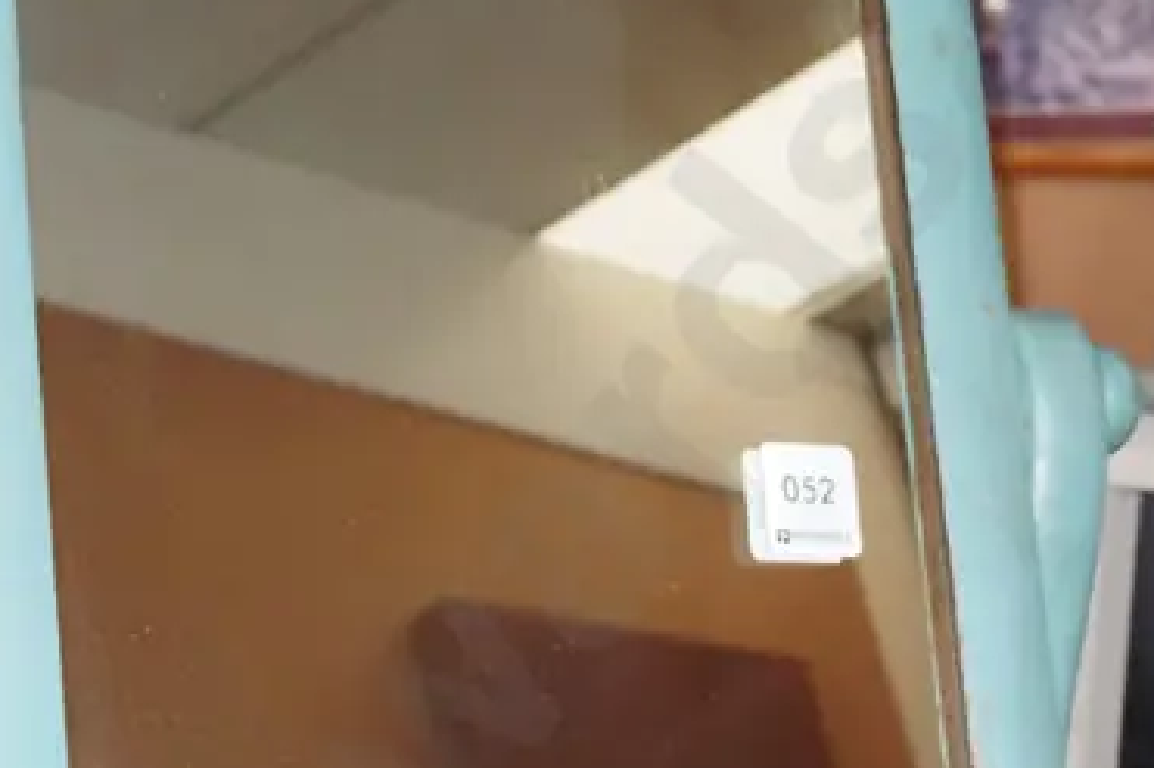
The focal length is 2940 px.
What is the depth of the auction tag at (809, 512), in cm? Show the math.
Endpoints: (801, 442), (801, 566)
Actual size ≈ 3.7 cm
Size in pixels = 566 - 442 = 124 px
Depth = focal length * actual size / size in pixels = 2940 * 3.7 / 124 = 87.7 cm
